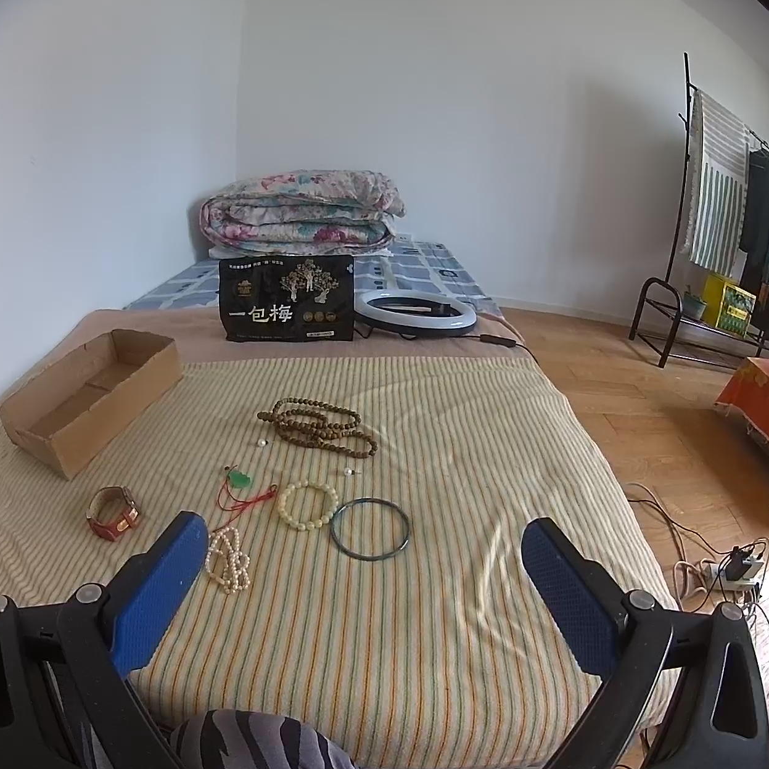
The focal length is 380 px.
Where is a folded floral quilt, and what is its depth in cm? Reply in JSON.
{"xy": [303, 209], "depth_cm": 121.6}
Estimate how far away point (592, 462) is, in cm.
40.5
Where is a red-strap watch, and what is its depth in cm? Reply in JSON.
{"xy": [113, 511], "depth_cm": 31.6}
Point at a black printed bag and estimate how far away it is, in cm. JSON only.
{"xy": [288, 308], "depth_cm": 62.3}
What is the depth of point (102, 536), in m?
0.283
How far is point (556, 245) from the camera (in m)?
1.648
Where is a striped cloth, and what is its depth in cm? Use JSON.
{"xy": [420, 624], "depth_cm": 24.7}
